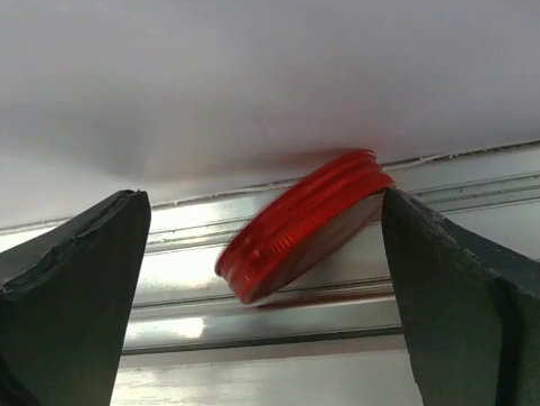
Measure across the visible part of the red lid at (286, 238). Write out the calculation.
Real span: about 5.6 cm
Edge pixels: (229, 282), (381, 168)
Apparent span = sqrt((381 - 229)^2 + (282 - 168)^2) = 190 px
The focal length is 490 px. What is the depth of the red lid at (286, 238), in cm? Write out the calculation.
Depth = focal length * real span / apparent span = 490 * 5.6 / 190 = 14.4 cm
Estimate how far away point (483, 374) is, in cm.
8.0
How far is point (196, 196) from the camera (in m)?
0.191
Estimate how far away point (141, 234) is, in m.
0.144
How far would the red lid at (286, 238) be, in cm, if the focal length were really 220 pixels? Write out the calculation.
Depth = focal length * real span / apparent span = 220 * 5.6 / 190 = 6.5 cm
